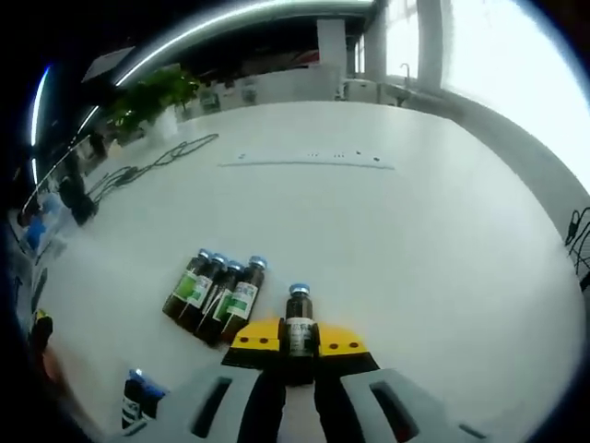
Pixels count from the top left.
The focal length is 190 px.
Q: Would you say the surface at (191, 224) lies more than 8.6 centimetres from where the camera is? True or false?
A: true
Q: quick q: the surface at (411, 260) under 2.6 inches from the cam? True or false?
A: false
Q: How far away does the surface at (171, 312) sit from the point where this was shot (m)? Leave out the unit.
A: 0.116
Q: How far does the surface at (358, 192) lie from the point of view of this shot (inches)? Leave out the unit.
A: 9.0
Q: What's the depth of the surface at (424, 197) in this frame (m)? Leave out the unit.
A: 0.216
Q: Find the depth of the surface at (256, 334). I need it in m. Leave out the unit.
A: 0.084
